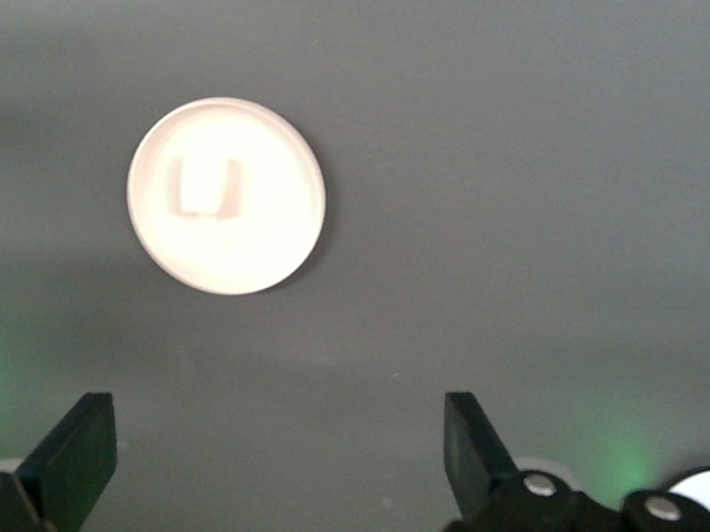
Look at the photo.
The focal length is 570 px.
Q1. If you stood in front of the camera facing into its lens, which hand would be on the side of the bun: left or right?
A1. Right.

Q2. If you pull the bun toward the centre of the photo, on which side of it are you, left or right?
A2. Right.

